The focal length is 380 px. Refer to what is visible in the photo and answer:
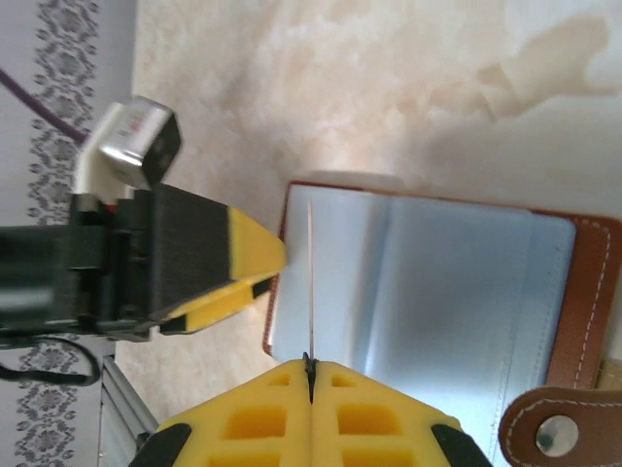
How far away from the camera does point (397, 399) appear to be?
0.232 ft

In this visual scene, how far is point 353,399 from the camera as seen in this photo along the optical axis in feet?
0.23

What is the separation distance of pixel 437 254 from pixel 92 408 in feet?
2.07

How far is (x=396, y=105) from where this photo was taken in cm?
17.1

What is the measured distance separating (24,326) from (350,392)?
0.560 ft

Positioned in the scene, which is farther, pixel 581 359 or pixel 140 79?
pixel 140 79

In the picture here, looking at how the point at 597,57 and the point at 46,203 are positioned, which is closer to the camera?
the point at 597,57

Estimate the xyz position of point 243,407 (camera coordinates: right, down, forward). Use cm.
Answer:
(-1.2, 3.1, 7.0)

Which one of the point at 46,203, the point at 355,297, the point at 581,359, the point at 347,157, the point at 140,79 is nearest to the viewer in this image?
the point at 581,359

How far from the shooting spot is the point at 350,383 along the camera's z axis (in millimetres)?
78

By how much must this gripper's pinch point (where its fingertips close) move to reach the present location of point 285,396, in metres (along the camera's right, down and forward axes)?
(-0.006, -0.005, -0.021)

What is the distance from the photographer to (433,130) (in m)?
0.16

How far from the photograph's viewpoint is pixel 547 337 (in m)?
0.12

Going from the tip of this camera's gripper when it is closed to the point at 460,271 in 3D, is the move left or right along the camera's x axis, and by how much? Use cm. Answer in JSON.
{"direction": "right", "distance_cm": 5.4}

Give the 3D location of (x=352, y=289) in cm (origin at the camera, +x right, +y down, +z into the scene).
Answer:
(1.9, 2.3, 17.3)

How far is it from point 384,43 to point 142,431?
0.46 m

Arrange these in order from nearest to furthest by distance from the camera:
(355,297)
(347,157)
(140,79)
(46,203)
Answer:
(355,297), (347,157), (140,79), (46,203)

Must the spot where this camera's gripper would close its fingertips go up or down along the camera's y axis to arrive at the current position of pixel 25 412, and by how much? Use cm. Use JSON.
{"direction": "down", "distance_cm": 20.7}

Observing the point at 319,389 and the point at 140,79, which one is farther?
the point at 140,79

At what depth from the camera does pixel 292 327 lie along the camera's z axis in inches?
8.40

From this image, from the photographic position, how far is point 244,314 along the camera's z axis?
26.6 centimetres

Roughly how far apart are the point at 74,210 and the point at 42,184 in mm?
438

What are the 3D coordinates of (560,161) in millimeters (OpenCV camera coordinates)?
(79, -24, 120)

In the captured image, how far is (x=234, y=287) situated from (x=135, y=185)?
0.328 ft

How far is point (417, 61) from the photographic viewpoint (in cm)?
16.3

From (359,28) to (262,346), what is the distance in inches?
7.43

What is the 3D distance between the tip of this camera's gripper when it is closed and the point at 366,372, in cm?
8.4
